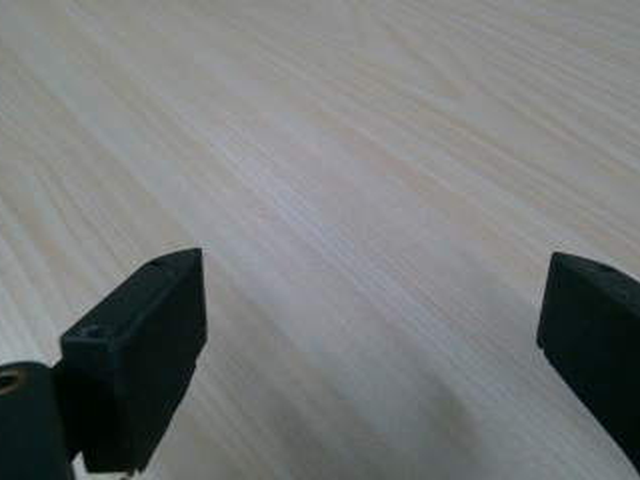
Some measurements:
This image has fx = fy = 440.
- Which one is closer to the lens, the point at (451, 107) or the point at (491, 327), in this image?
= point at (491, 327)
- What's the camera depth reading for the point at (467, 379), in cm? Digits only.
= 12.7
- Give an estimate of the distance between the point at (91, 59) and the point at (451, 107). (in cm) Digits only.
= 16.7
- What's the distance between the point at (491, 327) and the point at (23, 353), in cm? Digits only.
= 14.2
